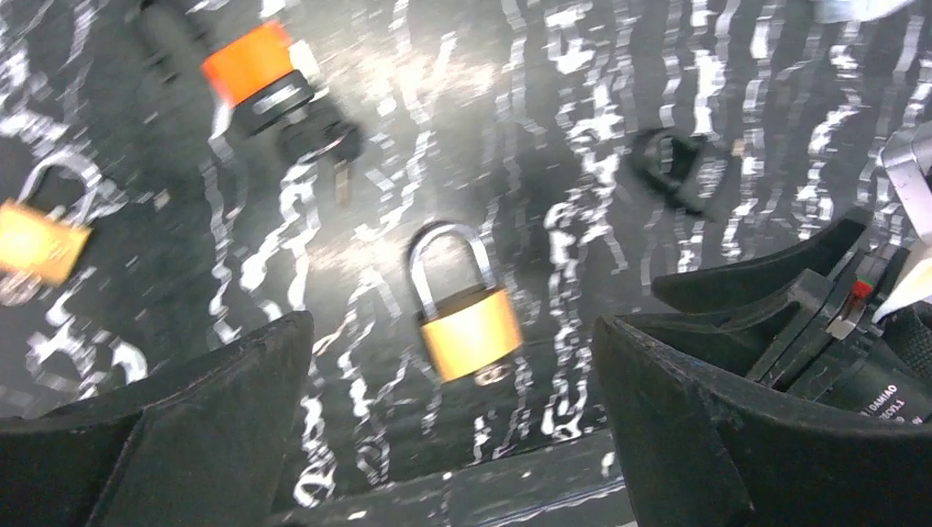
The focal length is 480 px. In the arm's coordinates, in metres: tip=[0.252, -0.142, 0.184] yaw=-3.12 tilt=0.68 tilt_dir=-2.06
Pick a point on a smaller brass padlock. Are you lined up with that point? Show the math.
Smaller brass padlock: pixel (40, 236)
Spot straight below the gripper: (354, 222)
Offset right in the picture ≈ -0.160 m
Offset up in the picture ≈ 0.006 m (as if seen from straight overhead; perspective puts the point's pixel below the landing spot)
Picture right, in the arm's axes = (cos(yaw), sin(yaw)) = (cos(-3.12), sin(-3.12)) = (-1.000, -0.022)
Picture up, in the arm's axes = (-sin(yaw), cos(yaw)) = (0.022, -1.000)
Move = offset right · picture right + offset up · picture up = -0.160 · (-1.000, -0.022) + 0.006 · (0.022, -1.000) = (0.160, -0.002) m
New position = tip + move = (0.252, -0.142) + (0.160, -0.002) = (0.412, -0.144) m
Distance to move = √(0.160² + (-0.002)²) = 0.160 m
Lined up (within 0.02 m)? 0.160 ≥ 0.02, so no
